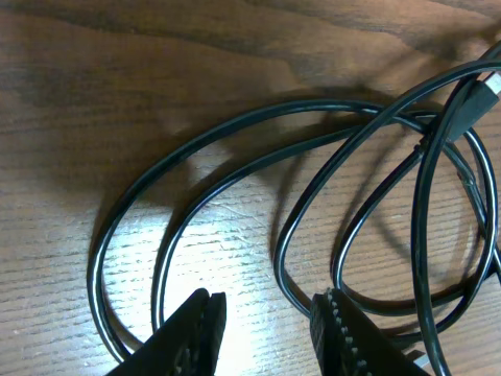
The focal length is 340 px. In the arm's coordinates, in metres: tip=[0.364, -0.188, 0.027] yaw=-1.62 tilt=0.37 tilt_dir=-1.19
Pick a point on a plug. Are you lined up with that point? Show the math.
Plug: at (468, 104)
Spot straight below the gripper: (234, 250)
Offset right in the image: about 0.090 m
Offset up in the image: about 0.052 m
Image right, in the arm's axes = (cos(yaw), sin(yaw)) = (cos(-1.62), sin(-1.62)) = (-0.049, -0.999)
Image up, in the arm's axes = (-sin(yaw), cos(yaw)) = (0.999, -0.049)
Move = offset right * image right + offset up * image up = 0.090 * (-0.049, -0.999) + 0.052 * (0.999, -0.049) = (0.048, -0.092) m
New position = tip + move = (0.364, -0.188) + (0.048, -0.092) = (0.412, -0.280) m
Distance to move = sqrt(0.048^2 + (-0.092)^2) = 0.104 m
Lined up (within 0.02 m)? 0.104 >= 0.02, so no
